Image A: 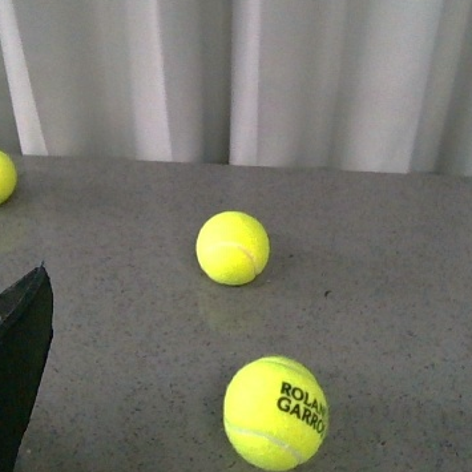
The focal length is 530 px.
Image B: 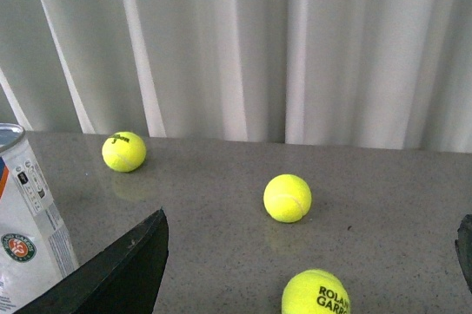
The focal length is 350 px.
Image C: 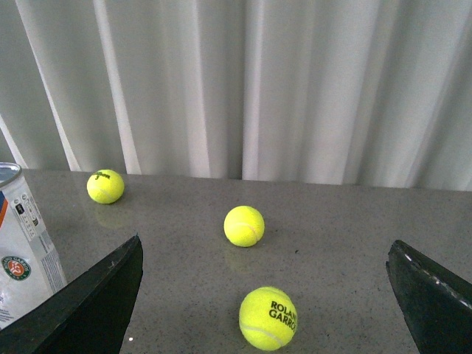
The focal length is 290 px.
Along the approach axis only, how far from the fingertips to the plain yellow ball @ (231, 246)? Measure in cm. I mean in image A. 29.1 centimeters along the approach axis.
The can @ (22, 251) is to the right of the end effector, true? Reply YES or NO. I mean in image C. NO
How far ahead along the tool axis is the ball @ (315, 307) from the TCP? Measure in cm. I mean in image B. About 12.5 centimeters.
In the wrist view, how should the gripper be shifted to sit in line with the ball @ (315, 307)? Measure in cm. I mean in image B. The move is 2.6 centimeters to the right and 22.1 centimeters down.
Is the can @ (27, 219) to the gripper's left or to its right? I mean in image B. That's left.
